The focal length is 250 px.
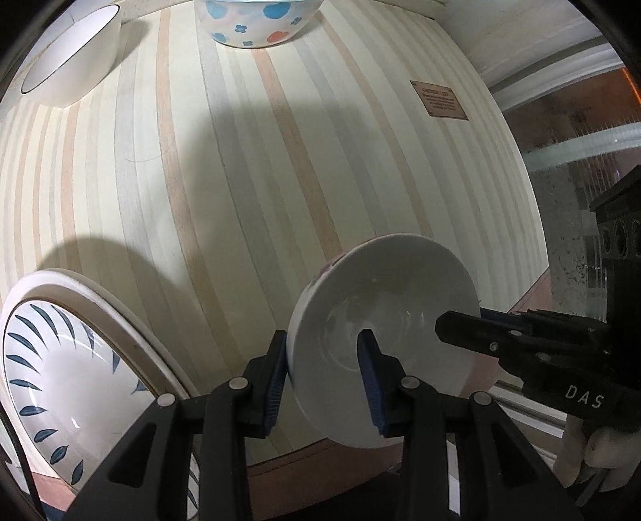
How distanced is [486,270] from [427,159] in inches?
5.08

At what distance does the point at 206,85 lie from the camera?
0.443ft

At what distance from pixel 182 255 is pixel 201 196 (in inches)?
1.56

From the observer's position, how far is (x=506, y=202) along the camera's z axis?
233 millimetres

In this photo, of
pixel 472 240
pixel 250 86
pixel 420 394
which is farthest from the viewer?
pixel 472 240

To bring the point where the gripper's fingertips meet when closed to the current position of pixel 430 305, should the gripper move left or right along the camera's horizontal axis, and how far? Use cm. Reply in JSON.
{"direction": "right", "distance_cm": 6.7}

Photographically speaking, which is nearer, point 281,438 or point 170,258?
point 170,258

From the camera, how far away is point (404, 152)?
185 millimetres

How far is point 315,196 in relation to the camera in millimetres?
162

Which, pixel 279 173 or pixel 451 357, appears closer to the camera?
pixel 451 357

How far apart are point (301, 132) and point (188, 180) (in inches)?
3.41

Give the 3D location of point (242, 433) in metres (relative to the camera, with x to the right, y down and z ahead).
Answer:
(-0.025, 0.050, 0.060)

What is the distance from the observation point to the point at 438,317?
138 millimetres

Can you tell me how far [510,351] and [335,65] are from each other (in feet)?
0.845

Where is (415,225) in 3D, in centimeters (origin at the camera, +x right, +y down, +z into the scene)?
(7.5, -3.8, 18.7)

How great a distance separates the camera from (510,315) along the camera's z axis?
5.11 inches

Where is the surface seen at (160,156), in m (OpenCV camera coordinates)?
(-0.111, -0.079, 0.129)

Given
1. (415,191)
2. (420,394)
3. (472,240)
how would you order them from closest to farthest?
(420,394) → (415,191) → (472,240)

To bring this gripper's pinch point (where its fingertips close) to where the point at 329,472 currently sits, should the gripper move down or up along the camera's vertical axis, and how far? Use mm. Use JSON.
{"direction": "down", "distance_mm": 144}

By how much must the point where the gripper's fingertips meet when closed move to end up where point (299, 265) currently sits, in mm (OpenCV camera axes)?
(-15, -39, 28)

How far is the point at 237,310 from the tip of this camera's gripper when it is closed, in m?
0.057

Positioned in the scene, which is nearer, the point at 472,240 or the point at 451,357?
the point at 451,357

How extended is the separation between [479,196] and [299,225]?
198mm

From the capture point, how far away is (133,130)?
119 mm

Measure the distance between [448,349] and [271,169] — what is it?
0.165 m

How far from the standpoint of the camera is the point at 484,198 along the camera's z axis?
21.7 cm

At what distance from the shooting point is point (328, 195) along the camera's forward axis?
0.165m
